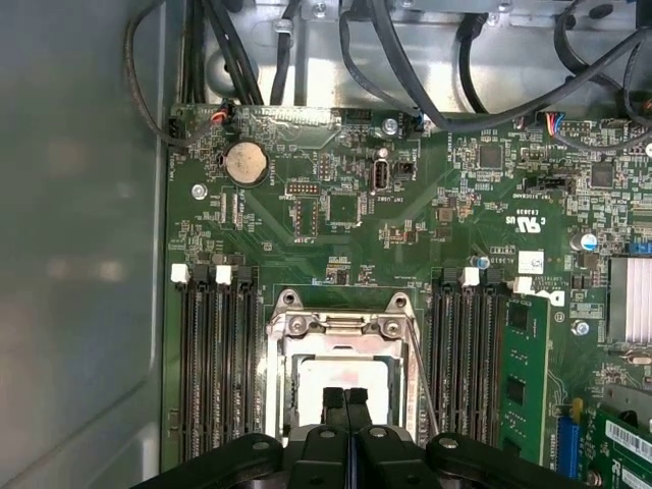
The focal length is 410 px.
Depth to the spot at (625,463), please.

0.166 metres

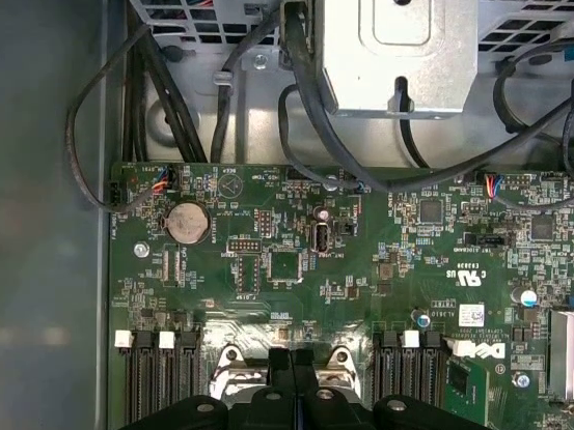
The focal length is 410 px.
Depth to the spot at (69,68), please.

0.161 metres

